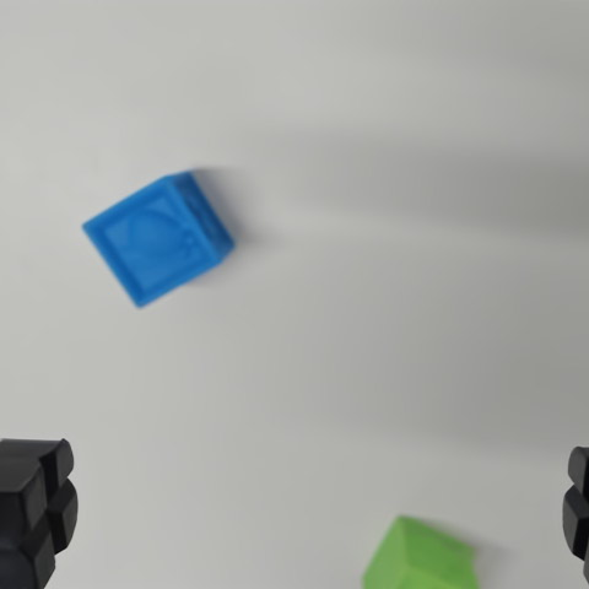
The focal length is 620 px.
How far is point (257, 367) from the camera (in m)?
0.407
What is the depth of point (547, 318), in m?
0.398
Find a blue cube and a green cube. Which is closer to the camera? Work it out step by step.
Blue cube: at (161, 237), depth: about 33.9 cm
Green cube: at (421, 558), depth: about 39.0 cm
Depths: 33.9 < 39.0
Closer to the camera: blue cube
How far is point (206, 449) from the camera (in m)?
0.421
